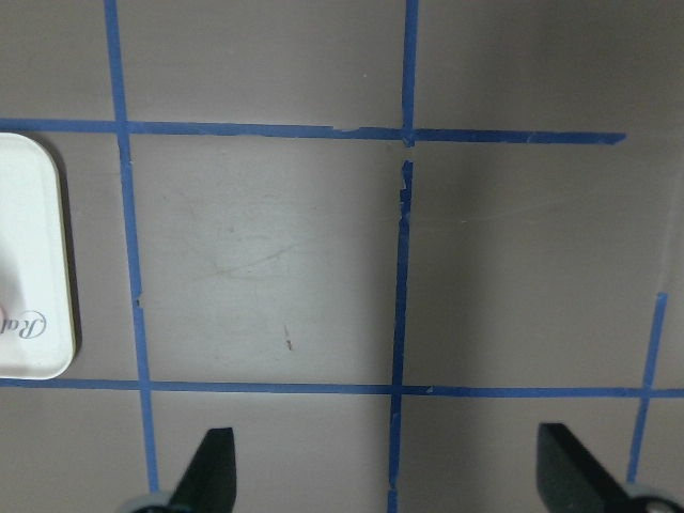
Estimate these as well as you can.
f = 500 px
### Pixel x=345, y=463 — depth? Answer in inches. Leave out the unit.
19.6

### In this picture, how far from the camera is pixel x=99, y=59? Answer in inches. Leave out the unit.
15.9

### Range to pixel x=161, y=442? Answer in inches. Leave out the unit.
19.4

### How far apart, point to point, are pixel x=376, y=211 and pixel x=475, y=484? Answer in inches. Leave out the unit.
11.8

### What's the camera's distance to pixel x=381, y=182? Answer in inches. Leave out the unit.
16.9

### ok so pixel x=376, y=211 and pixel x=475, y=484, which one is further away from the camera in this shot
pixel x=475, y=484

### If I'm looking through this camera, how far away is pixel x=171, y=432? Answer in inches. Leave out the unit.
19.2

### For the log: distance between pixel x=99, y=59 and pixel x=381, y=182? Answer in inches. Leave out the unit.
9.9

